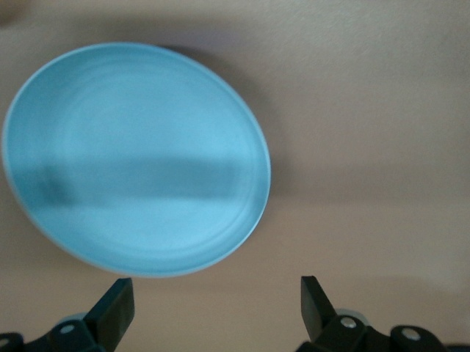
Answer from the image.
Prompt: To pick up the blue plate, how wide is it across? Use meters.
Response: around 0.206 m

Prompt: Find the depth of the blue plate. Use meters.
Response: around 0.239 m

